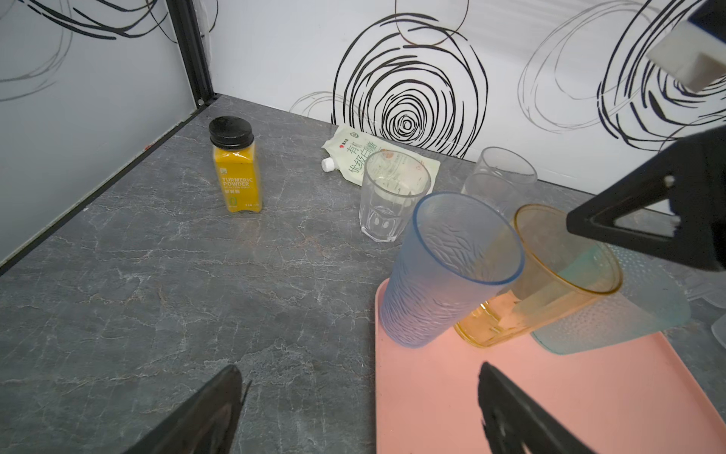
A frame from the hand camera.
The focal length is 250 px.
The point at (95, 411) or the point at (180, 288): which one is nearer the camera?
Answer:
the point at (95, 411)
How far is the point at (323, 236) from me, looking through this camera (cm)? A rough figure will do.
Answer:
34cm
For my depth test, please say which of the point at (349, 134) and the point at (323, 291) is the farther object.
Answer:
the point at (349, 134)
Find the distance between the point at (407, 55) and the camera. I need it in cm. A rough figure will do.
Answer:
47cm
